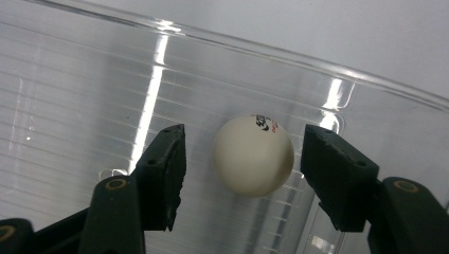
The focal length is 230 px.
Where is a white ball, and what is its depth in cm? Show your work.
Position in the image: (253, 159)
Endpoints: (253, 115), (253, 196)
Apparent size = 196 - 115 = 81 px
Real size ≈ 3.5 cm
Distance from the camera = focal length * real size / apparent size = 230 * 3.5 / 81 = 9.9 cm
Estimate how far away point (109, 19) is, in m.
0.142
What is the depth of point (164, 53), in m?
0.141
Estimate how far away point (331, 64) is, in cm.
13.6
